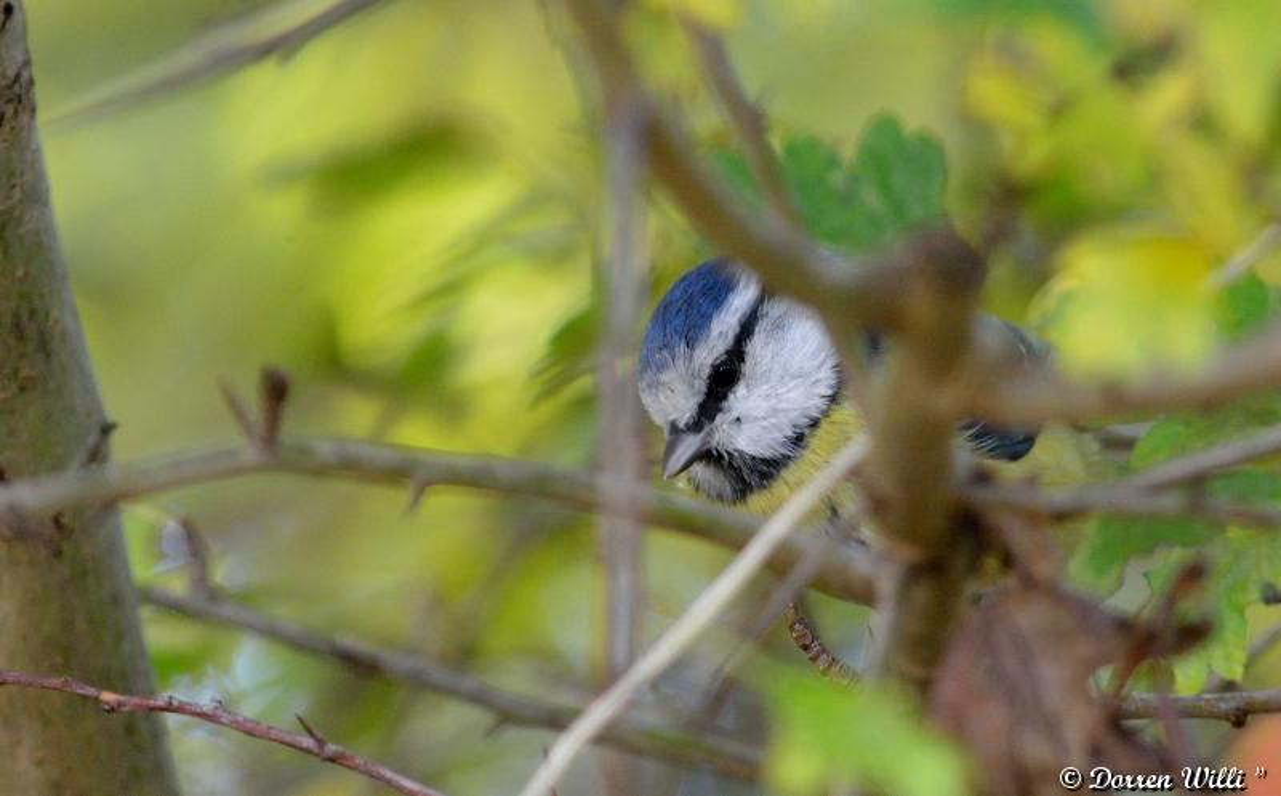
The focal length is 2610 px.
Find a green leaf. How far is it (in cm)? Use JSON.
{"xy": [855, 184], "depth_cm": 32.3}
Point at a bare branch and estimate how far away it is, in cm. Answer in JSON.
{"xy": [461, 687], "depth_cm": 34.7}
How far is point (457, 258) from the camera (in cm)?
38.5
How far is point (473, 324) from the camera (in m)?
0.399
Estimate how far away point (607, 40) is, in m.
0.217
